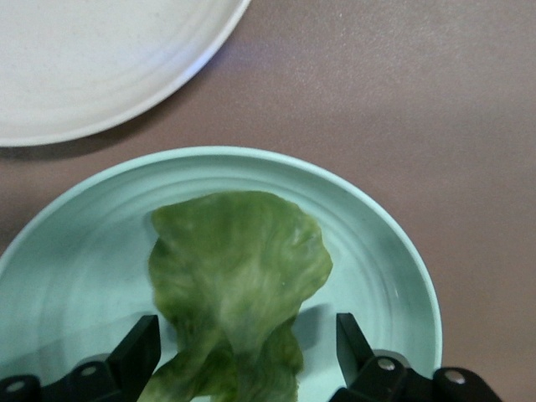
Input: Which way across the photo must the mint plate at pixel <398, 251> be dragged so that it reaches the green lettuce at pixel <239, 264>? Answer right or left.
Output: left
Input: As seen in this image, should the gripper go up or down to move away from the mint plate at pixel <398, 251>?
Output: down
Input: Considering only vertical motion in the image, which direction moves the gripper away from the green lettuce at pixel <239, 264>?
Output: down
